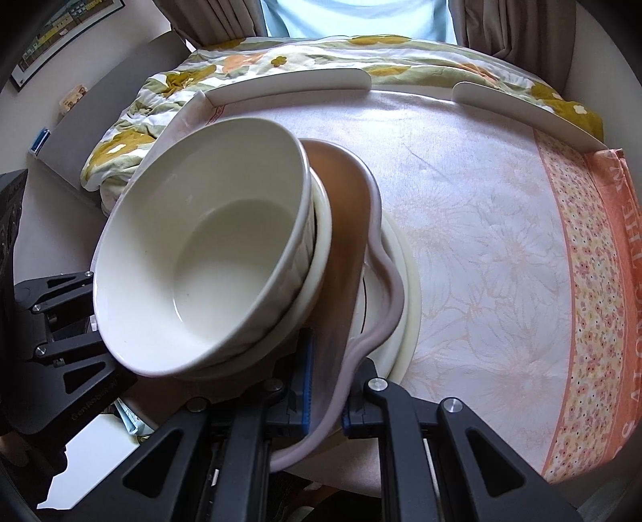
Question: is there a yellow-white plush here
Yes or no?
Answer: no

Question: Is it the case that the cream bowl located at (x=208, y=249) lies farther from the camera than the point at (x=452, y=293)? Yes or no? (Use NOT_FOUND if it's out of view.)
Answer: no

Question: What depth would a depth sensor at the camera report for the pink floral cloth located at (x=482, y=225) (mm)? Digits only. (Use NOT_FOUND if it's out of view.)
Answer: 163

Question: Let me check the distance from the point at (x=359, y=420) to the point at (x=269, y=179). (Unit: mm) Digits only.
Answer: 111

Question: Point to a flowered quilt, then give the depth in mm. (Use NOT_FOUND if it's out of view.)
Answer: (x=132, y=133), 620 millimetres

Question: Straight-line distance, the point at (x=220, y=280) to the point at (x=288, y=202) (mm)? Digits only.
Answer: 52

